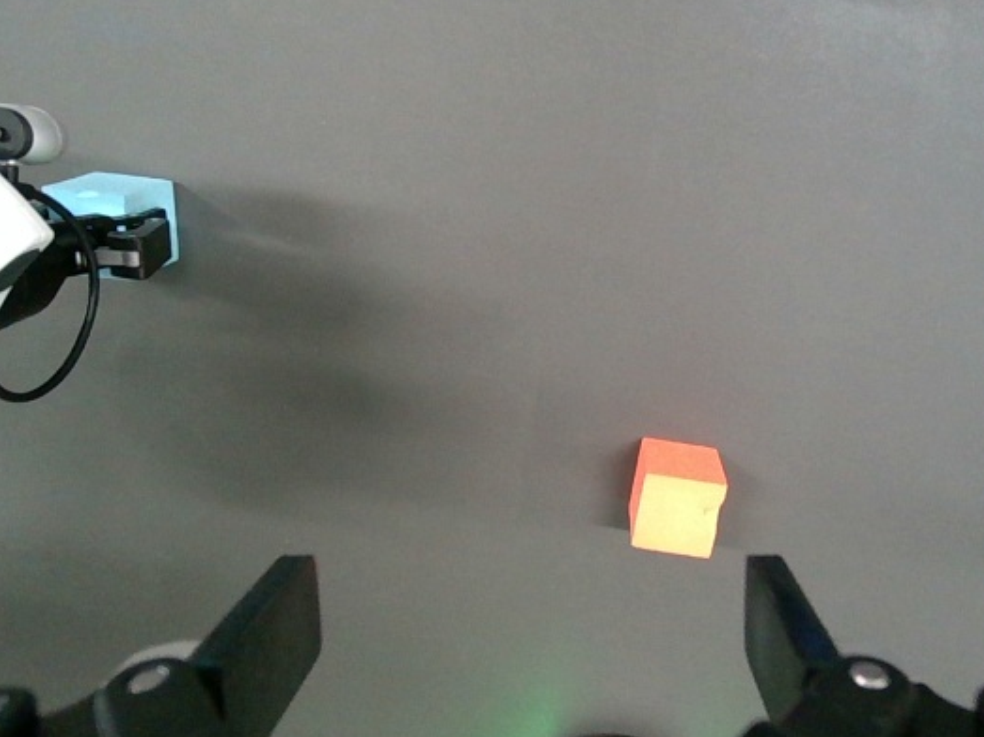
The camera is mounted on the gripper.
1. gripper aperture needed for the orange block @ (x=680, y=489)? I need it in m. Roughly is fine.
0.06
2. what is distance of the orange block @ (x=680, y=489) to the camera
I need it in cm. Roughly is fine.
53
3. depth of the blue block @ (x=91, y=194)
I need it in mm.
492
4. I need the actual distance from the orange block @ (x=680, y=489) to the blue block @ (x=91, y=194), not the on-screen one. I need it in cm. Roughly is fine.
46
